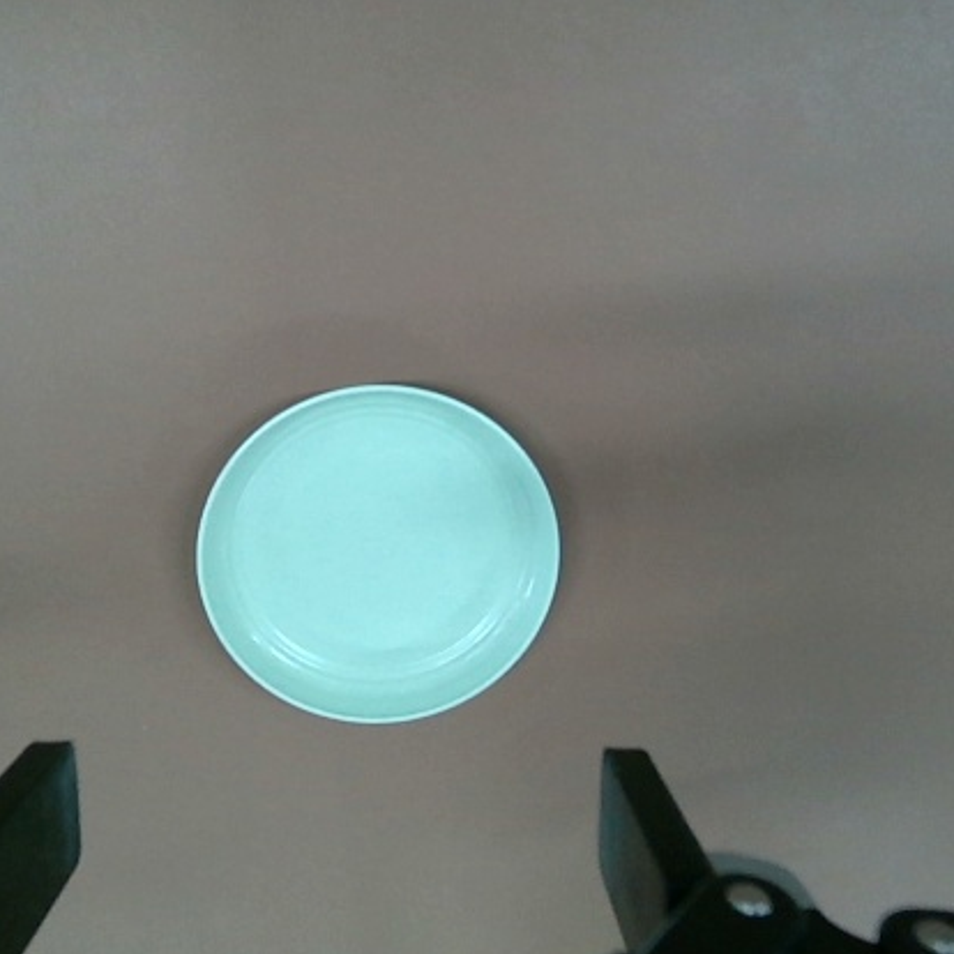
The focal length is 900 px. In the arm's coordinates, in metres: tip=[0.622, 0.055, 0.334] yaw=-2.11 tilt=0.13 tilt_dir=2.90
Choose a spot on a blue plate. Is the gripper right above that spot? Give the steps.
Blue plate: at (379, 544)
Where the gripper would land: (356, 413)
Error right in the picture ≈ 0.011 m
Error up in the picture ≈ -0.079 m
Picture right, in the arm's axes = (cos(yaw), sin(yaw)) = (cos(-2.11), sin(-2.11)) = (-0.513, -0.858)
Picture up, in the arm's axes = (-sin(yaw), cos(yaw)) = (0.858, -0.513)
Move = error right × picture right + error up × picture up = 0.011 × (-0.513, -0.858) + (-0.079) × (0.858, -0.513) = (-0.073, 0.031) m
Target = tip + move = (0.622, 0.055) + (-0.073, 0.031) = (0.549, 0.086) m
Length of the move = √((-0.073)² + 0.031²) = 0.079 m
Lined up (within 0.02 m)? 0.079 ≥ 0.02, so no
